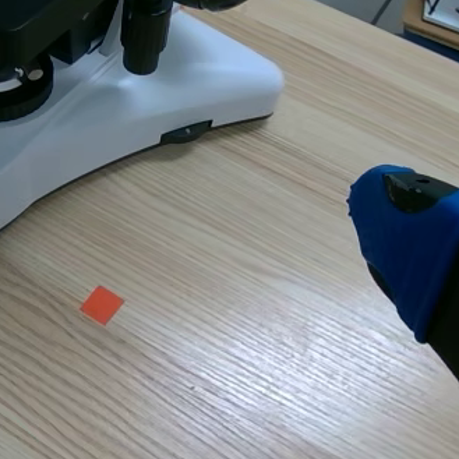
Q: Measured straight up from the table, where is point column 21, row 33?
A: 185 mm.
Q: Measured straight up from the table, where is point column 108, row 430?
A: 0 mm.
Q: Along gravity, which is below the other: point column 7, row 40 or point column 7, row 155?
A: Point column 7, row 155.
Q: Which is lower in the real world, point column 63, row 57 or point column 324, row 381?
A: Point column 324, row 381.
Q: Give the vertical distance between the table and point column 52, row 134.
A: 65 mm.
